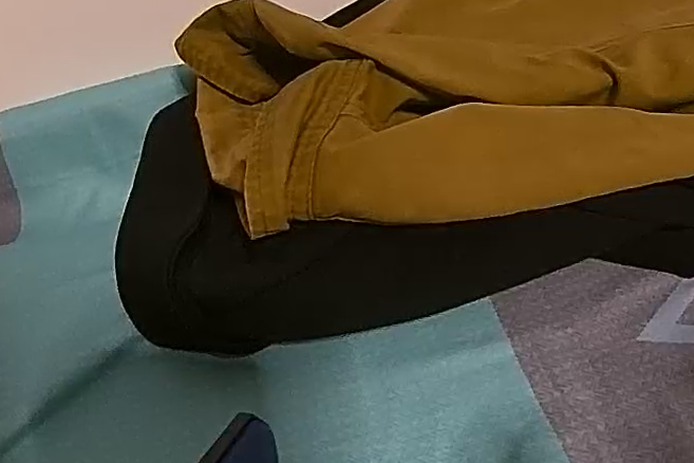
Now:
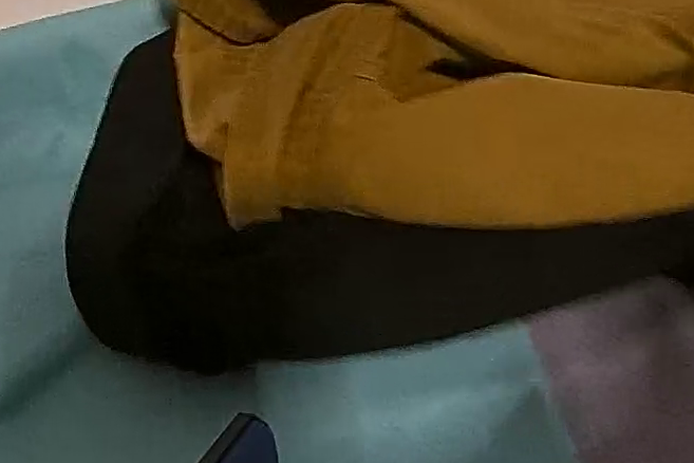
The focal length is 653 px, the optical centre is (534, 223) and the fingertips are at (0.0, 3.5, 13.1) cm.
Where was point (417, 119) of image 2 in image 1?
[391, 143]
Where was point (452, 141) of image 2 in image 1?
[420, 158]
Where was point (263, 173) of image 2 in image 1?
[274, 195]
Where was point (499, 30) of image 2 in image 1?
[452, 71]
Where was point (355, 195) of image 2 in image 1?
[347, 205]
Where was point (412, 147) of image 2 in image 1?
[389, 165]
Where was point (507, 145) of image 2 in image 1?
[464, 158]
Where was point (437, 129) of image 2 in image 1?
[408, 150]
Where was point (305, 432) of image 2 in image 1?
[317, 397]
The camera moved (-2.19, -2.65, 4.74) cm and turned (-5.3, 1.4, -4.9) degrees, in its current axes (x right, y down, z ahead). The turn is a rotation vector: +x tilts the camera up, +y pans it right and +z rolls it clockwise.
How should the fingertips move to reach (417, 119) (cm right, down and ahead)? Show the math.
In image 1: (391, 143)
Lens distortion: small
Corrected for the turn = (391, 143) rotated by (5.3, -1.4, 4.9) degrees = (382, 67)
Shift in y = 67 − 119 = -52 px
Pixels from centre = 67 − 223 = -156 px
Depth = (focal length × move down − pixels from centre × move ahead) / shift = (653 × (-2.65) − (-156) × 4.74) / (-52) = (-1730.45 − (-739.44)) / (-52) = -991.01 / (-52) = 19.1 cm
Right of the camera = (x − centre x) × depth / focal length = (417 − 534) × 19.1 / 653 = -3.4 cm
Down from the camera = (y − centre y) × depth / focal length = (119 − 223) × 19.1 / 653 = -3.0 cm
Offset = (right, down, depth) − fingertips = (-3.4, -3.0, 19.1) − (0.0, 3.5, 13.1) = (-3.4, -6.5, 6.0) cm
Is that point where the fingertips would close? no
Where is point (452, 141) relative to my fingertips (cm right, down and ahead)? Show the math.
In image 1: (420, 158)
Lens distortion: small
Corrected for the turn = (420, 158) rotated by (5.3, -1.4, 4.9) degrees = (410, 85)
Shift in y = 85 − 141 = -56 px
Pixels from centre = 85 − 223 = -138 px
Depth = (focal length × move down − pixels from centre × move ahead) / shift = (653 × (-2.65) − (-138) × 4.74) / (-56) = (-1730.45 − (-654.12)) / (-56) = -1076.33 / (-56) = 19.2 cm
Right of the camera = (x − centre x) × depth / focal length = (452 − 534) × 19.2 / 653 = -2.4 cm
Down from the camera = (y − centre y) × depth / focal length = (141 − 223) × 19.2 / 653 = -2.4 cm
Offset = (right, down, depth) − fingertips = (-2.4, -2.4, 19.2) − (0.0, 3.5, 13.1) = (-2.4, -5.9, 6.1) cm
Is that point where the fingertips would close? no
